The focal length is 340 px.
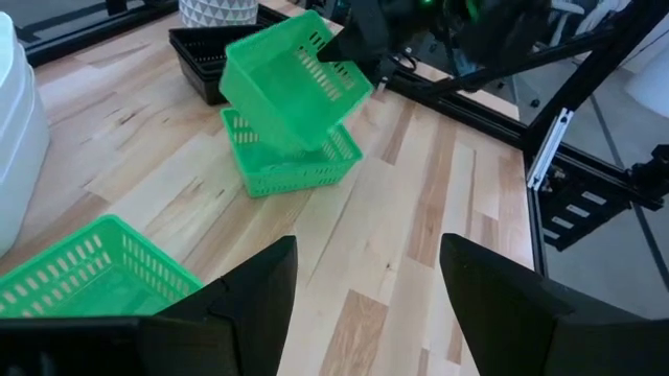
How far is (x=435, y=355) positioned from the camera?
0.343m

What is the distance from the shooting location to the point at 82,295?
0.286 meters

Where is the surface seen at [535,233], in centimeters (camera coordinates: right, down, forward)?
(30.3, 6.4, 51.4)

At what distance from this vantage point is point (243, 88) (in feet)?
1.037

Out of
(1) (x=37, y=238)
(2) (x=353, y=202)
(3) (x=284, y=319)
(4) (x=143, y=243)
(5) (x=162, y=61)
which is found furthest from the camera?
(5) (x=162, y=61)

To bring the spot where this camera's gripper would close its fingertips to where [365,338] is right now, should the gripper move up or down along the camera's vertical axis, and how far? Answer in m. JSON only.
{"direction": "down", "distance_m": 0.126}

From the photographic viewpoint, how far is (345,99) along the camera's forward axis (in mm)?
414

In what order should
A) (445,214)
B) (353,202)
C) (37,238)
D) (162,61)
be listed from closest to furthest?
(37,238) → (353,202) → (445,214) → (162,61)

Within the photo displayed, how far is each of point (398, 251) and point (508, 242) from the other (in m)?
0.182

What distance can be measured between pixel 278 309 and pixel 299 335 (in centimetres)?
25.8

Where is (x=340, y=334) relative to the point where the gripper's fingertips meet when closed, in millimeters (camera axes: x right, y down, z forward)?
(-8, 120, 219)

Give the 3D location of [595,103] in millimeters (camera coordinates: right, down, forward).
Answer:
(2617, -894, 3405)

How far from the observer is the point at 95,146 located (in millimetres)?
390

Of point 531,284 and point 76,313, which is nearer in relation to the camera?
point 531,284

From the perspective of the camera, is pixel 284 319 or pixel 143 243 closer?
pixel 284 319

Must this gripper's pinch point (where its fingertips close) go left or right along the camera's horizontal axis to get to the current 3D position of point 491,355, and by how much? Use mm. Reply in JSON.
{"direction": "right", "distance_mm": 26}

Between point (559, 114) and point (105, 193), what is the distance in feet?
2.297

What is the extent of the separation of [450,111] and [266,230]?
0.465 m

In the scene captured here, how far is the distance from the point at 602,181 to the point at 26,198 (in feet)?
2.889

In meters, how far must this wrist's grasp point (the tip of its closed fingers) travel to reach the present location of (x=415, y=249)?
0.334

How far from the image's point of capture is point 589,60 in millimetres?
547

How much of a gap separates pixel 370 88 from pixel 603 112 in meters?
3.885

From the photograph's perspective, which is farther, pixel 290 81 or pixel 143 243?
pixel 290 81

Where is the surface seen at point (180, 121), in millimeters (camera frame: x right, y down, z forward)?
(-213, -95, 457)

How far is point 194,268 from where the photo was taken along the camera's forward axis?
1.085 ft

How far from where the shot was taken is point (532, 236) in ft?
1.664

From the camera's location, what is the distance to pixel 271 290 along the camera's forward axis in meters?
0.078
